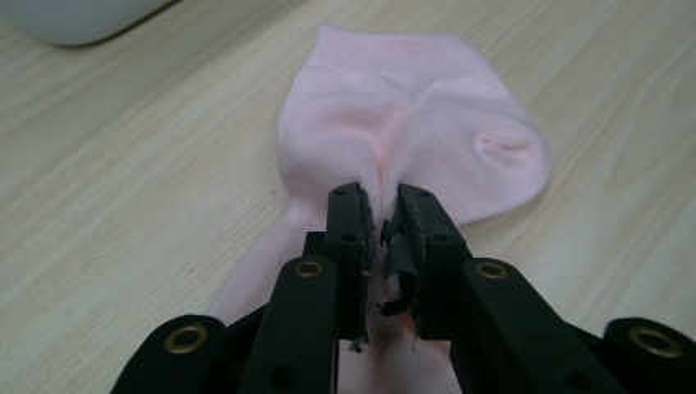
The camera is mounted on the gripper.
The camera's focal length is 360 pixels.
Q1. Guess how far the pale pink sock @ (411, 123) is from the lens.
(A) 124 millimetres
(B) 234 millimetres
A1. (A) 124 millimetres

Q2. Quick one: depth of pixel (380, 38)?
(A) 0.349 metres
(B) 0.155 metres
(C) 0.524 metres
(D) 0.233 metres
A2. (B) 0.155 metres

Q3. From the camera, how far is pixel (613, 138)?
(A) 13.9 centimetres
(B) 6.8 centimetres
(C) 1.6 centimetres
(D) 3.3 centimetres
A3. (A) 13.9 centimetres

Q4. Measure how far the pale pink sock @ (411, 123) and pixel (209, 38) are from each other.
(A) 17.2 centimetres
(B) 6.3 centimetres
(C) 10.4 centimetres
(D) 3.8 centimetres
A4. (C) 10.4 centimetres

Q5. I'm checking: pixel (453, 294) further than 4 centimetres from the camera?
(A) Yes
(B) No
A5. (A) Yes

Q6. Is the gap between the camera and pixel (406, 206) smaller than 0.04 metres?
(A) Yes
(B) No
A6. (B) No

